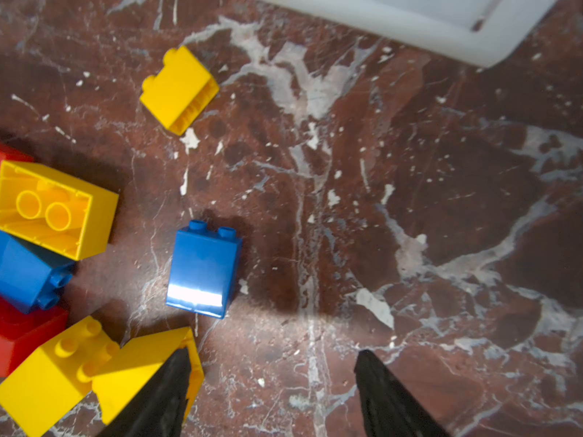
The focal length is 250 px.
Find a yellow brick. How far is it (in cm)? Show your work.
Position in the image: (49, 384)
Edge pixels: (36, 349), (81, 399)
Apparent span = √((81 - 36)² + (399 - 349)²) = 67 px
Actual span ≈ 3.2 cm
Depth = focal length × actual span / apparent span = 250 × 3.2 / 67 = 11.9 cm
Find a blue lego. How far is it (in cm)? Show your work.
Position in the image: (206, 251)
Edge pixels: (196, 312), (210, 230)
Apparent span = √((210 - 196)² + (312 - 230)²) = 83 px
Actual span ≈ 4.1 cm
Depth = focal length × actual span / apparent span = 250 × 4.1 / 83 = 12.3 cm
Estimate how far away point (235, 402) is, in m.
0.149
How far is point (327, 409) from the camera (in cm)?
14.5
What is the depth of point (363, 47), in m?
0.122
